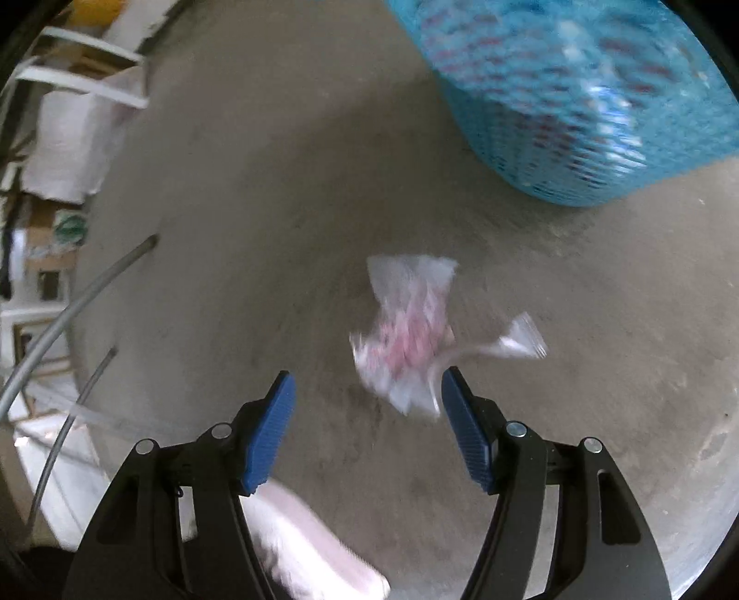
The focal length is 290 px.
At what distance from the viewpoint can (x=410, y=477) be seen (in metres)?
0.213

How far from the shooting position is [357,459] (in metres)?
0.232

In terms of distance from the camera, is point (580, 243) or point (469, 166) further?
point (469, 166)

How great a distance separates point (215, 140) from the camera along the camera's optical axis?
29.1 cm

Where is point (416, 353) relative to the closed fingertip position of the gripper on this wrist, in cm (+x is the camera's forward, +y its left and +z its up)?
(7.7, -3.6, -0.1)

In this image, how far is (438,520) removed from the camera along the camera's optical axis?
0.672ft

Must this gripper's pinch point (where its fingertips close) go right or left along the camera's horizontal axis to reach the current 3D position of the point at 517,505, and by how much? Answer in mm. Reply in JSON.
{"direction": "right", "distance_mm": 35}

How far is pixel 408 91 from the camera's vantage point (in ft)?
0.641

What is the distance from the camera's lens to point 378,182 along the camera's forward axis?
0.211 m

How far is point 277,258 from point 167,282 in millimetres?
223

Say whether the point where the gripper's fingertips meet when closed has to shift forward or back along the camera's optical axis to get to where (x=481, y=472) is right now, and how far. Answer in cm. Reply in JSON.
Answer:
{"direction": "back", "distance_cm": 5.9}

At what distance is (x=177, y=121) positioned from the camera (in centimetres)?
34.5

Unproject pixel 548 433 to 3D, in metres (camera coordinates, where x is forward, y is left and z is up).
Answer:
(0.168, -0.140, -0.100)

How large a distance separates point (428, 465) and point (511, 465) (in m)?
0.169

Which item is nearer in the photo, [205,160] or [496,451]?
[496,451]

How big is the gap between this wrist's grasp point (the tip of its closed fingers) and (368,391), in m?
0.100

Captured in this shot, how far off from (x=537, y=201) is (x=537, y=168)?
7.1cm

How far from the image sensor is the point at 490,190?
0.180m

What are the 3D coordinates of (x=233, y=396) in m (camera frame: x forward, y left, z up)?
(0.287, 0.151, -0.106)

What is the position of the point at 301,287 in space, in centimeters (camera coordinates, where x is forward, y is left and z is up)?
(24.2, 5.6, 1.3)

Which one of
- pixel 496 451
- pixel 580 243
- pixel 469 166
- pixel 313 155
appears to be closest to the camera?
pixel 496 451

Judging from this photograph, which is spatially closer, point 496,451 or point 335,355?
point 496,451

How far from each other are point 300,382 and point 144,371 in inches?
14.61

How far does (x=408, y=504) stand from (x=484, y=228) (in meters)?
0.246

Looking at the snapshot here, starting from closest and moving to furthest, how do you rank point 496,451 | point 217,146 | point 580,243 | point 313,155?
point 496,451 → point 580,243 → point 313,155 → point 217,146

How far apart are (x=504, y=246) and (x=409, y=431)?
0.521 feet

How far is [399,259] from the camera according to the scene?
20.7 cm
